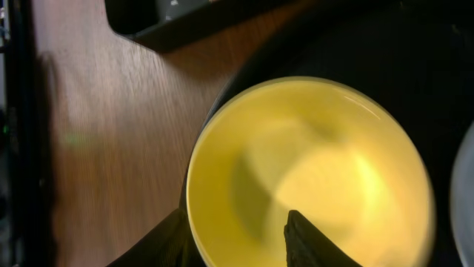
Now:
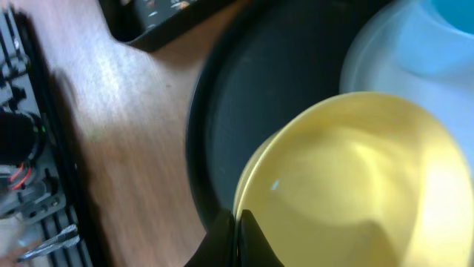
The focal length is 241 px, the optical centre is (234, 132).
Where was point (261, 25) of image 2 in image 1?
[320, 42]
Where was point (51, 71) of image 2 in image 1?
[39, 52]
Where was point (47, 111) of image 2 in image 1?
[19, 104]
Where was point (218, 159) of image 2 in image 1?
hidden
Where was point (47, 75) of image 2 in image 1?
[34, 55]
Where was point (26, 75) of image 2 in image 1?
[2, 54]
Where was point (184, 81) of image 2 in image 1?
[197, 100]
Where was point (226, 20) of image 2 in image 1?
[270, 26]
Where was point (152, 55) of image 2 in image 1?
[163, 58]
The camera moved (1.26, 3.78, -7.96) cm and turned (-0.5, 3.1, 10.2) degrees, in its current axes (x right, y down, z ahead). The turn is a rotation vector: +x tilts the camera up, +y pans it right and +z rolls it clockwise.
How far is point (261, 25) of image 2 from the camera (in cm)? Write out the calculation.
In image 1: (320, 42)
Lens distortion: small
With the camera's turn undone = (320, 42) rotated by (0.5, -3.1, -10.2) degrees = (289, 29)
Shift in x = 289 − 261 = 28 px
Pixels from centre = 289 − 234 = 55 px
Depth = (focal length × move right − pixels from centre × move ahead) / shift = (241 × 1.26 − 55 × (-7.96)) / 28 = (303.66 − (-437.8)) / 28 = 741.46 / 28 = 26.5 cm
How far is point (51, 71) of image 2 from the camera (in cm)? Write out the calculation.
In image 1: (39, 52)
Lens distortion: small
With the camera's turn undone = (39, 52) rotated by (0.5, -3.1, -10.2) degrees = (4, 85)
Shift in x = 4 − 51 = -47 px
Pixels from centre = 4 − 234 = -230 px
Depth = (focal length × move right − pixels from centre × move ahead) / shift = (241 × 1.26 − (-230) × (-7.96)) / (-47) = (303.66 − 1830.8) / (-47) = -1527.14 / (-47) = 32.5 cm
